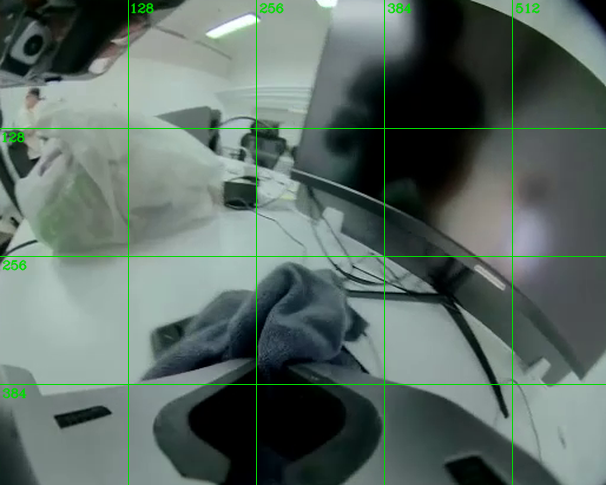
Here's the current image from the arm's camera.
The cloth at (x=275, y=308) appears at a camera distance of 3.9 in.
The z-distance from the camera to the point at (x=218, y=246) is 9.4 in.
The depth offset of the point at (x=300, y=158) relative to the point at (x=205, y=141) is -10.3 in.
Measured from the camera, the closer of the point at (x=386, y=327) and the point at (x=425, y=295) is the point at (x=386, y=327).
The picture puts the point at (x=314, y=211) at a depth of 16.3 in.
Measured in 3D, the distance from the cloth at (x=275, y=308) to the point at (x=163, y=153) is 9.4 in.
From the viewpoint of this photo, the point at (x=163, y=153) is 7.1 in away.
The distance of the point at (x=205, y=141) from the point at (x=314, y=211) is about 18.6 in.
